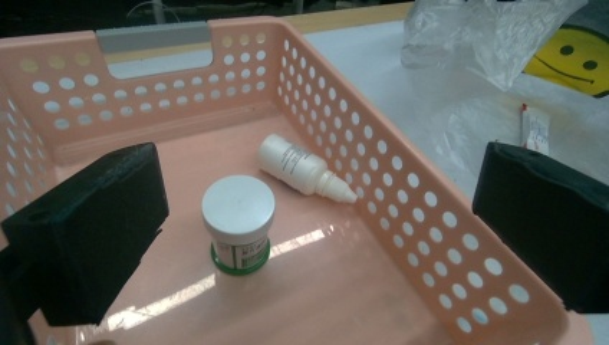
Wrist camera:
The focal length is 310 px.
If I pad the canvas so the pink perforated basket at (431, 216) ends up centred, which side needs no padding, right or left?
Left.
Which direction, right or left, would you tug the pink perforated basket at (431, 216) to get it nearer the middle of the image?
Left.
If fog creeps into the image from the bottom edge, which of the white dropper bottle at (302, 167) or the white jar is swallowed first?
The white jar.
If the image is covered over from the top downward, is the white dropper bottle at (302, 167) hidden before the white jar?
Yes.
